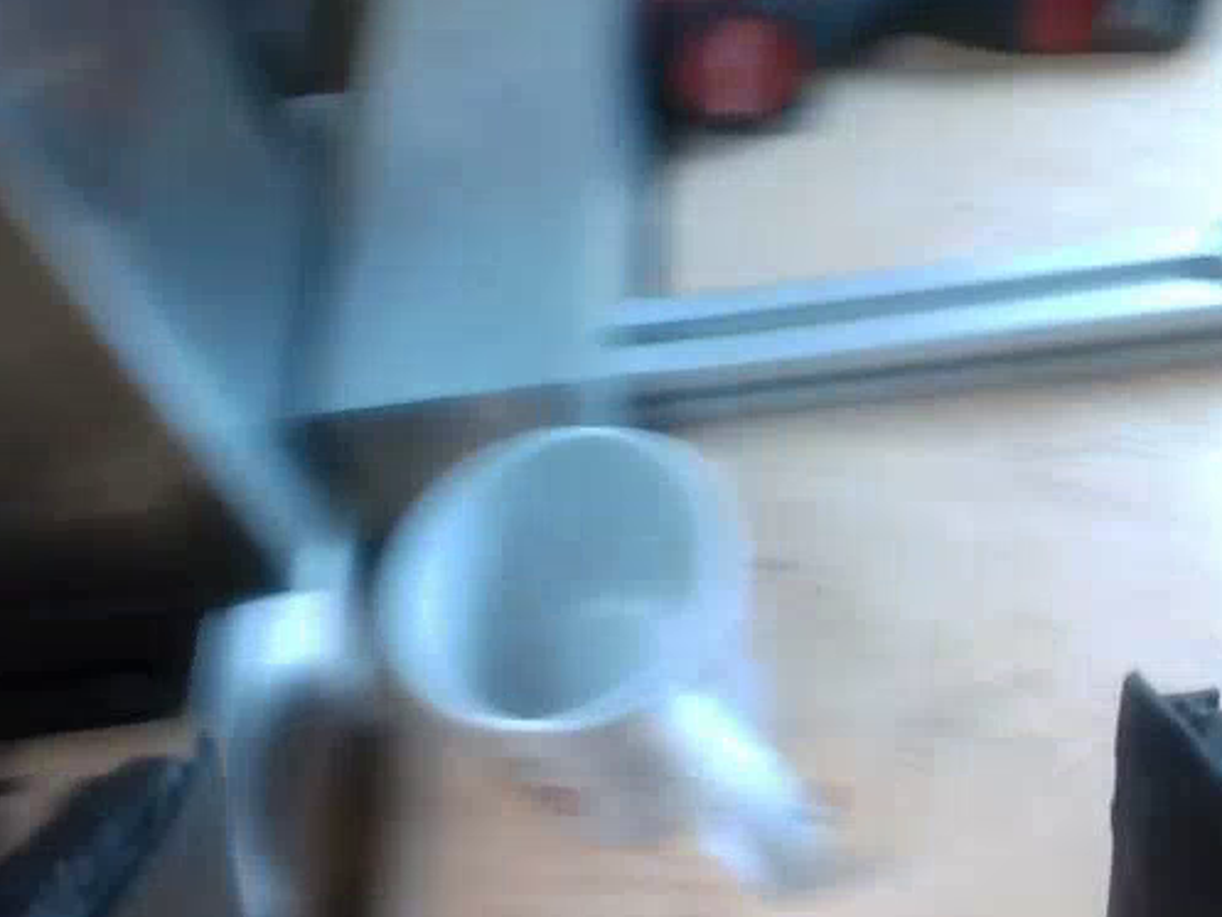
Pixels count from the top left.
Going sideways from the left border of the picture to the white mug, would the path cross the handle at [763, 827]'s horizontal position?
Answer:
no
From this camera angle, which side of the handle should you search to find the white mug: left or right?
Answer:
left
